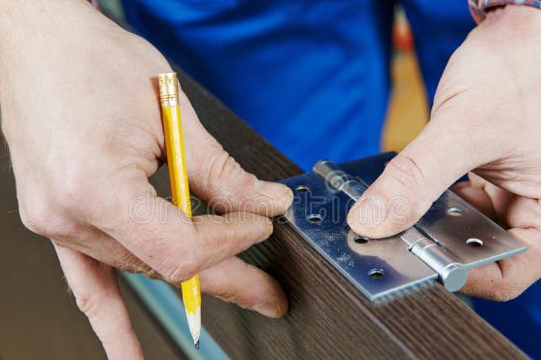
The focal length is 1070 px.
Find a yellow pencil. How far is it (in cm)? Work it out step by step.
Location: (179, 184)
Edge pixels: (167, 74), (196, 347)
Apparent size = √((196 − 167)² + (347 − 74)²) = 275 px
Physical size ≈ 11.5 cm
Depth = focal length × physical size / apparent size = 1070 × 11.5 / 275 = 44.7 cm
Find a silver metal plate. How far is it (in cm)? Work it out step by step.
Location: (391, 251)
Edge pixels: (285, 214), (524, 249)
Apparent size = √((524 − 285)² + (249 − 214)²) = 242 px
Physical size ≈ 10.0 cm
Depth = focal length × physical size / apparent size = 1070 × 10.0 / 242 = 44.2 cm
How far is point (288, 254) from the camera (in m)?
0.44
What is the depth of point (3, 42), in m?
0.47
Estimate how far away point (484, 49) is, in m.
0.48
